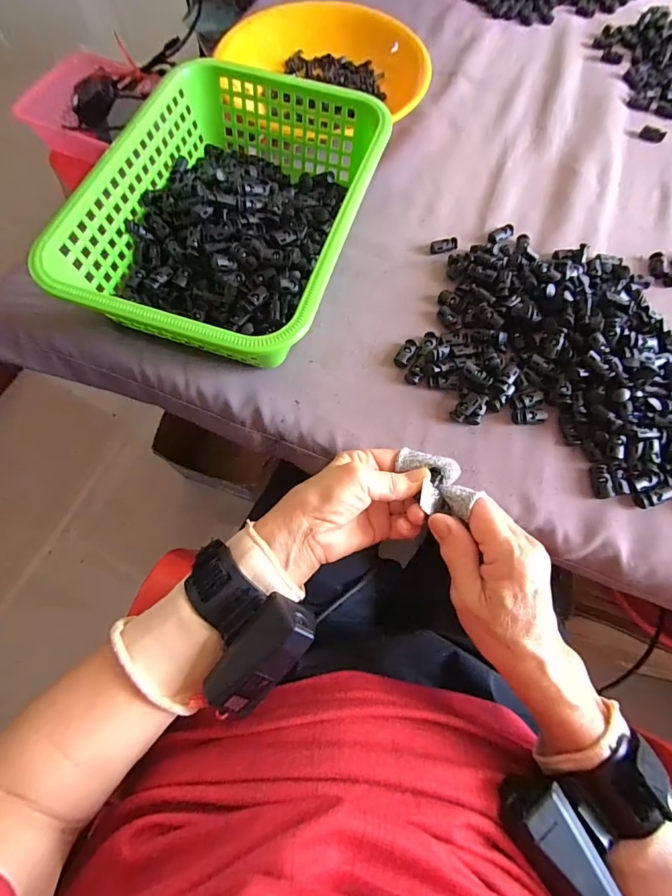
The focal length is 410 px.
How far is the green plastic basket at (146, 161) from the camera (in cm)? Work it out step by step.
Edges: (266, 71), (154, 336)
True size ≈ 26.4 cm
Size in pixels = √((266 − 154)² + (336 − 71)²) = 288 px
Depth = focal length × true size ÷ size in pixels = 410 × 26.4 ÷ 288 = 37.6 cm
